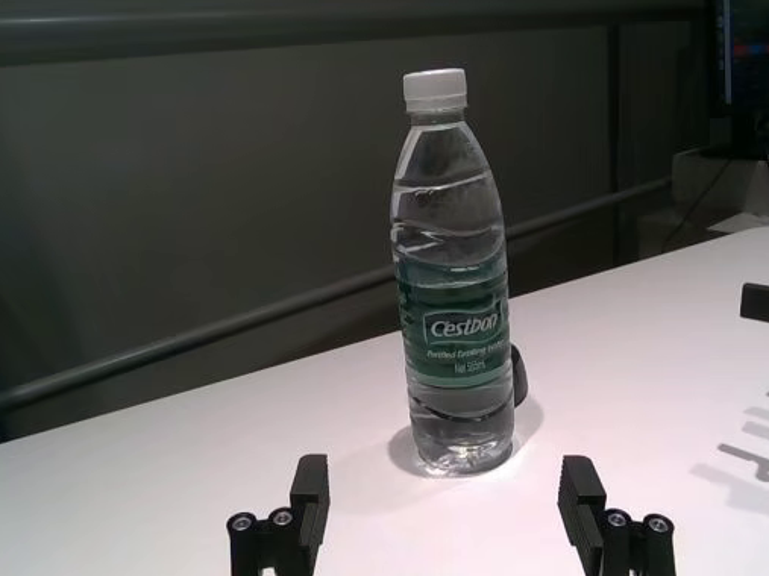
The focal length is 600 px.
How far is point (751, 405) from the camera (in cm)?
40.2
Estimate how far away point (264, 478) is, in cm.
38.7
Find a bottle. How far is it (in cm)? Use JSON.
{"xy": [446, 212], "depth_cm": 30.7}
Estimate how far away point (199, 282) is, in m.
0.93
